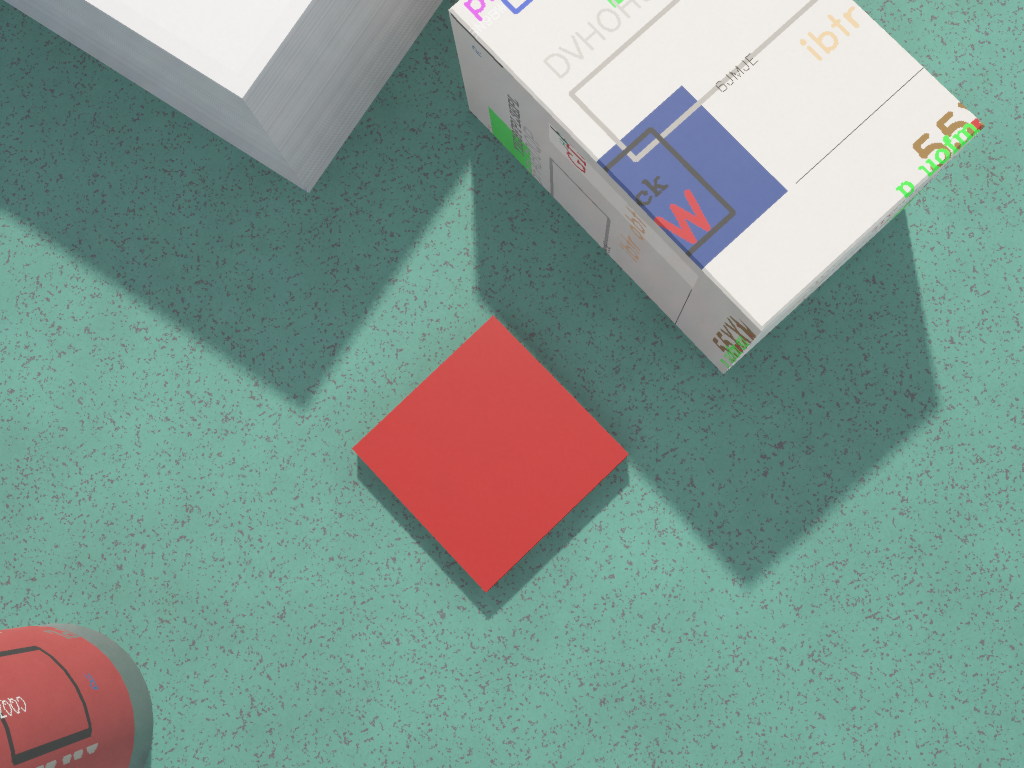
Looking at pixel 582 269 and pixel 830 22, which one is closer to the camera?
pixel 830 22

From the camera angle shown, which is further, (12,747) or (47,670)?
(47,670)

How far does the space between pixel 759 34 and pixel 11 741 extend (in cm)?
24.9

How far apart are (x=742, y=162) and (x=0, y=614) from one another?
0.844ft

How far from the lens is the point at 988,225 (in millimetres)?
345

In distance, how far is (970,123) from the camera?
0.920ft

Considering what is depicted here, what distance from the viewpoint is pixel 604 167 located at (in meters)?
0.283

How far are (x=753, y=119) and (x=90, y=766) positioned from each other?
0.786 feet

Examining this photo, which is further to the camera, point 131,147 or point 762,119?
point 131,147

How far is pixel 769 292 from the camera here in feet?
0.906

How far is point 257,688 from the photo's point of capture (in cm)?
33.4

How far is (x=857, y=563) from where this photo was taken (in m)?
0.331

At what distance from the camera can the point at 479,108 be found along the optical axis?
34.5 centimetres

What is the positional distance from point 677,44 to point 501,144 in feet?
0.275

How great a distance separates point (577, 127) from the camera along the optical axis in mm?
285

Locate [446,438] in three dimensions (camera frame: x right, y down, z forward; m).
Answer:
(-0.020, 0.016, 0.334)

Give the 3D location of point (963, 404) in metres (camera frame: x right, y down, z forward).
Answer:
(0.137, 0.006, 0.337)

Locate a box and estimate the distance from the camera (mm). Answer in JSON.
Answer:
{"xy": [713, 140], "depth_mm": 283}
